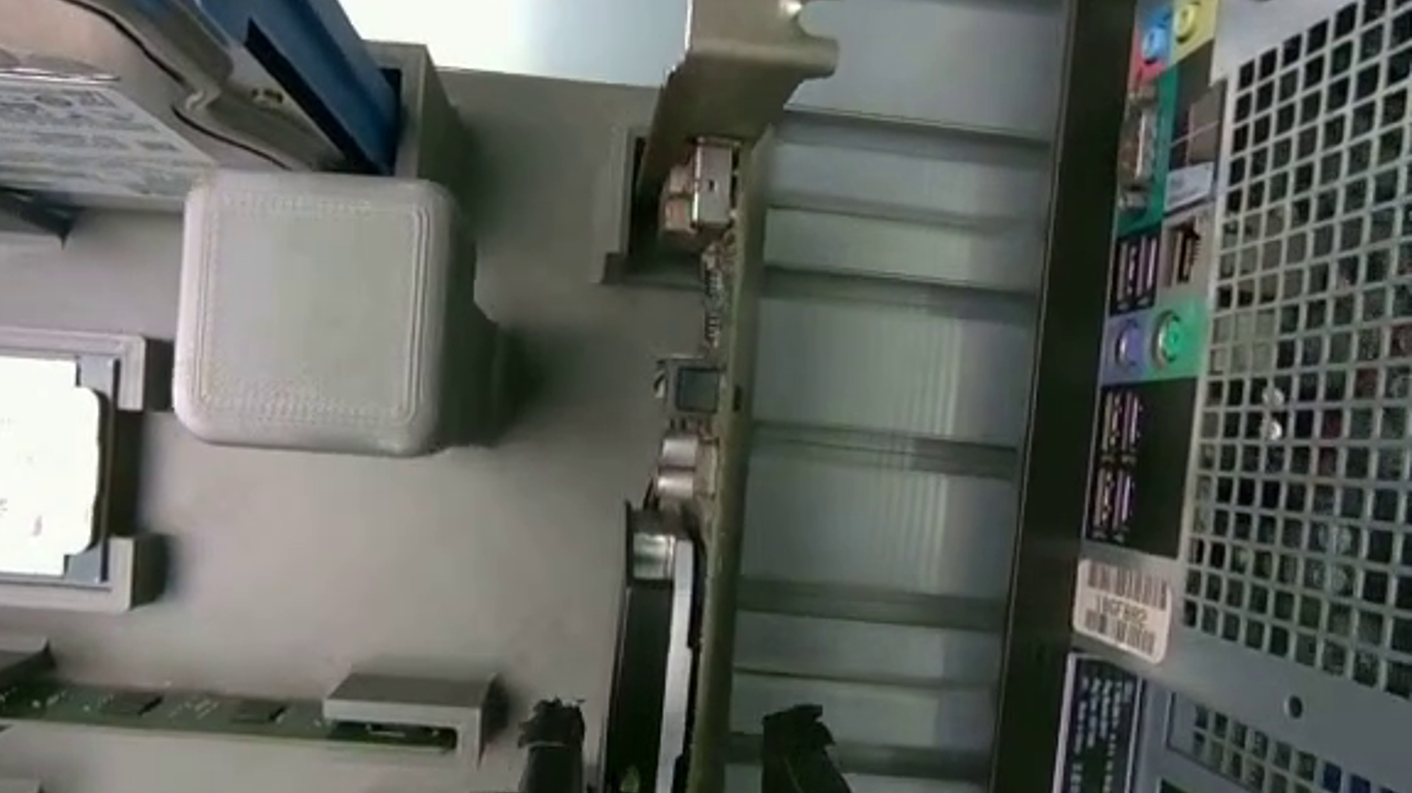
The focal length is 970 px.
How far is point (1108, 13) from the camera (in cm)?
22.8
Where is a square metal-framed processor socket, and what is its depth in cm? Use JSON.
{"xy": [13, 438], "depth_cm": 22.3}
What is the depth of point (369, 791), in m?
0.24
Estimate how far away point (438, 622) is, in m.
0.24
